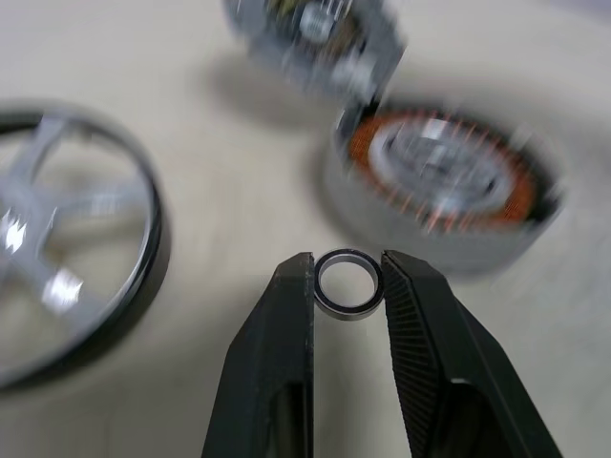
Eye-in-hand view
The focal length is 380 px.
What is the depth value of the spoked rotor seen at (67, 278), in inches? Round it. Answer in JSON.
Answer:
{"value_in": 4}
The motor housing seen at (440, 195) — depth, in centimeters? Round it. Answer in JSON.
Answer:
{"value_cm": 14}
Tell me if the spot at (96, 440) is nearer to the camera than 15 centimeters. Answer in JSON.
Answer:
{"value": true}
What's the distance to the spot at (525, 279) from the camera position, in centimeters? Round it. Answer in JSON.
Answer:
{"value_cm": 15}
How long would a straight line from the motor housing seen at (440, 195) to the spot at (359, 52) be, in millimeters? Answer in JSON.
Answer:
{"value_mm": 86}
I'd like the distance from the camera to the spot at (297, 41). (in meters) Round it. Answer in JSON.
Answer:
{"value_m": 0.17}
